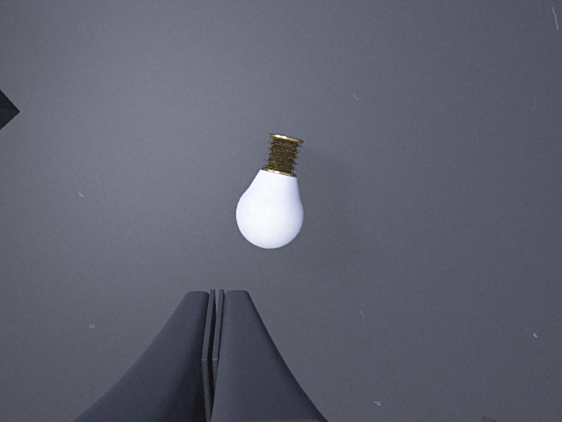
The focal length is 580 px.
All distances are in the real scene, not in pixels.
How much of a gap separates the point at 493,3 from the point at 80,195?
0.178 m

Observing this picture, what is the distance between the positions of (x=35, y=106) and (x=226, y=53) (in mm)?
77

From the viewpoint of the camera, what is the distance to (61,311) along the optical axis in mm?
235

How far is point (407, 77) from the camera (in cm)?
23.0

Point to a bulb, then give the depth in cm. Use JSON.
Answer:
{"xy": [273, 198], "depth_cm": 21.0}

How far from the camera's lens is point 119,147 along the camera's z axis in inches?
9.03

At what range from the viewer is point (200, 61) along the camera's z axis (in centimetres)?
22.7

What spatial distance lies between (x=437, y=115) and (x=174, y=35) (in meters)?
0.108

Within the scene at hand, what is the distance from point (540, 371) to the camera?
24.3 cm

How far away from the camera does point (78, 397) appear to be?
0.239 meters

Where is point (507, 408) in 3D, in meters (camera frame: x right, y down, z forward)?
(0.094, 0.082, 0.244)

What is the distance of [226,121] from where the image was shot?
230mm

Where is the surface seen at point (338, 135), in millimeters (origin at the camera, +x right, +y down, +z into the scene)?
(23, -30, 232)

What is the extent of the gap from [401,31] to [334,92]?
3.5 cm

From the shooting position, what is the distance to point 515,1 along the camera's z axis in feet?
0.750
